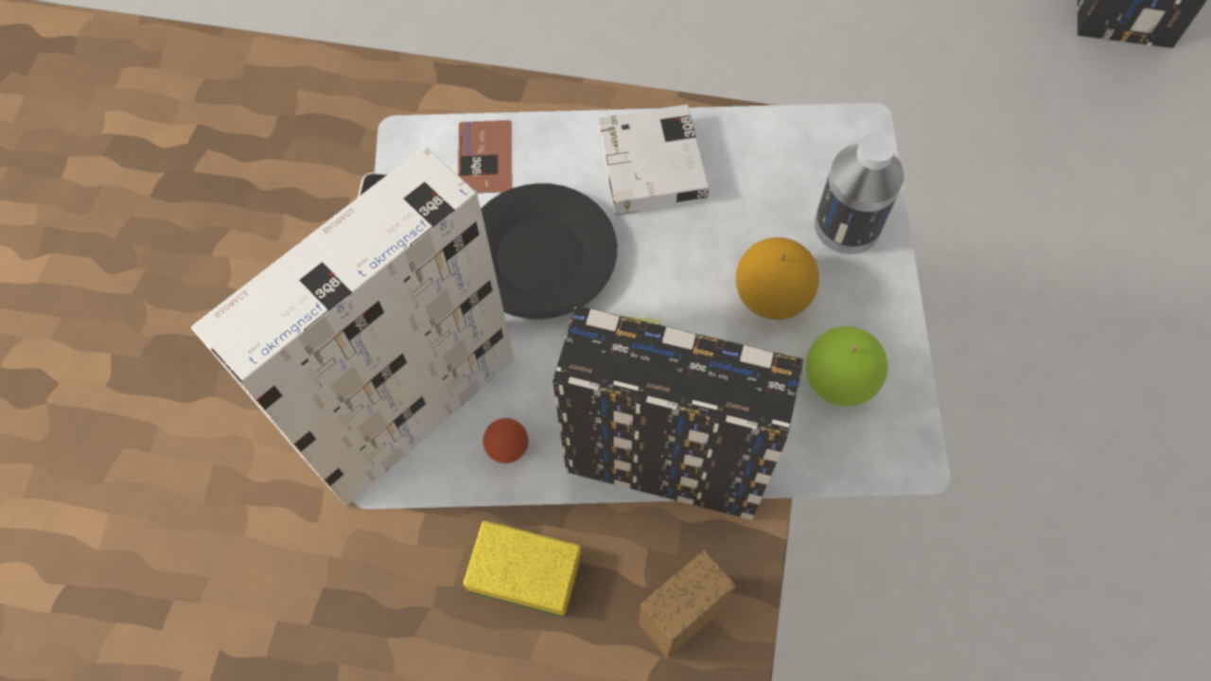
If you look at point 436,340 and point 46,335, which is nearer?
point 436,340

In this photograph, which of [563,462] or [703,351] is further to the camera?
[563,462]

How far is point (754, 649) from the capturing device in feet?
2.872

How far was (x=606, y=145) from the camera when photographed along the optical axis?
104.8 cm

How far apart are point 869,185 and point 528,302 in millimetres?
324

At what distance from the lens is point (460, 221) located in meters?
0.734

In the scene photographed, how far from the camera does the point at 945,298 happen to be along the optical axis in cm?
204.6

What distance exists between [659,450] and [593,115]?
42.2 cm

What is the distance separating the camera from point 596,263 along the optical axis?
3.320 feet

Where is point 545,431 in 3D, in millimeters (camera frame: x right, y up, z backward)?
(-53, -81, -955)

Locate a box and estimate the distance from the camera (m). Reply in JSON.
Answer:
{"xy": [370, 325], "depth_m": 0.741}

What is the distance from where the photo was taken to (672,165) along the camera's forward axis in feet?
3.401

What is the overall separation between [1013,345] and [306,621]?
1522 mm

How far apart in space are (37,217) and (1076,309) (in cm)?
175.1

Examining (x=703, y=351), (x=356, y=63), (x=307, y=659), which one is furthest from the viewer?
(x=356, y=63)

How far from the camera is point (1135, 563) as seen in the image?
183.4 cm

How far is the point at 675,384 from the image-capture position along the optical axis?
2.431ft

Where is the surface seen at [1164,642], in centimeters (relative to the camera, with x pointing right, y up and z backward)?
(92.6, -50.1, -177.9)
